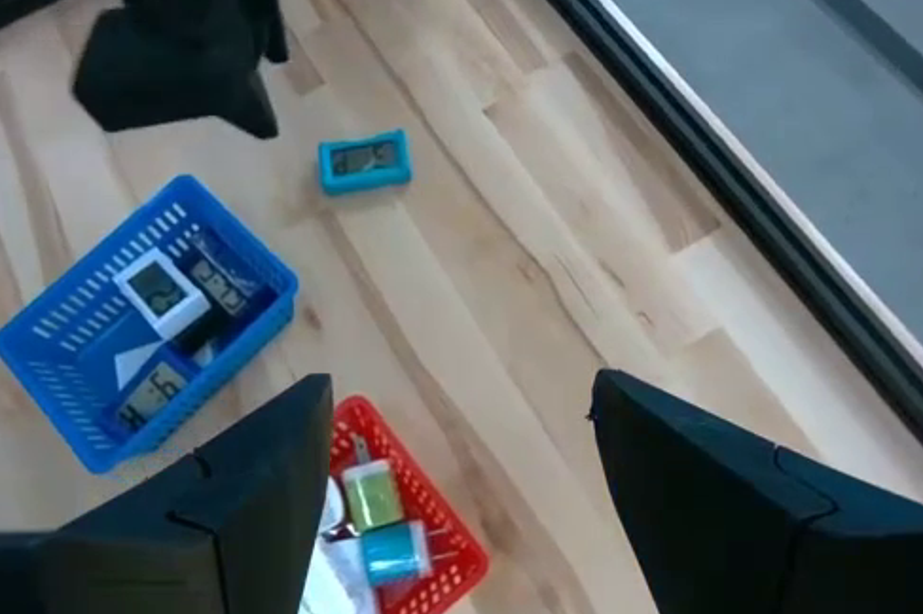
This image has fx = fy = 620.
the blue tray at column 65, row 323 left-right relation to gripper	left
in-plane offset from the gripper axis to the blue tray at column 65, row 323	left: 23.5 cm, then down: 9.1 cm
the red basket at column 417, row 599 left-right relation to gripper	left
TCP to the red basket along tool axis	14.8 cm
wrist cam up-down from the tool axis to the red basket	down: 19.8 cm
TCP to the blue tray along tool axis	26.3 cm
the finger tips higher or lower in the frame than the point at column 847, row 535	higher
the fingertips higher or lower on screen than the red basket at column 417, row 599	higher
